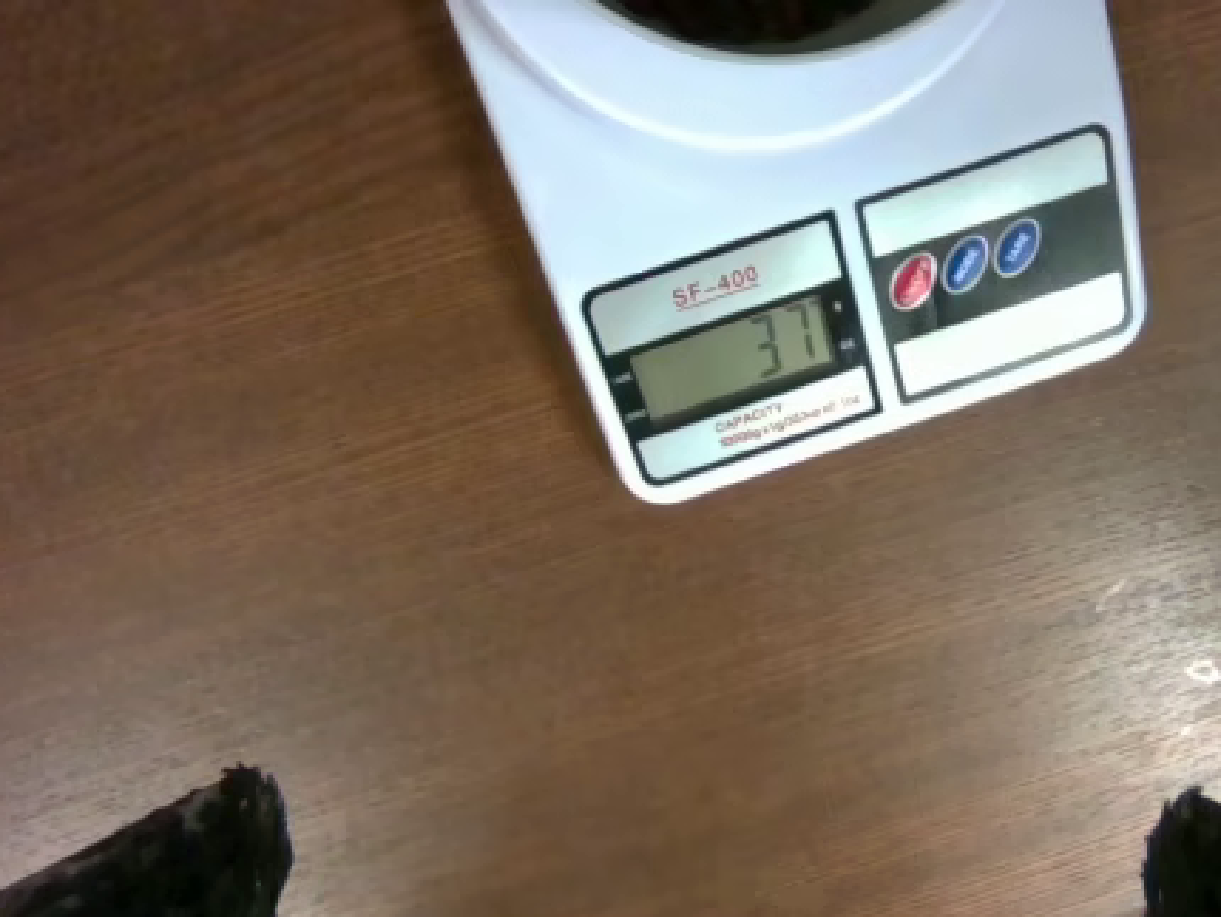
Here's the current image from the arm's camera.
In the real world, the longest dimension of the display at (x=762, y=350) is about 0.051 m.
A gripper closing on the display at (x=762, y=350) needs an opening of about 0.019 m.
The camera sees the display at (x=762, y=350) at a depth of 0.244 m.
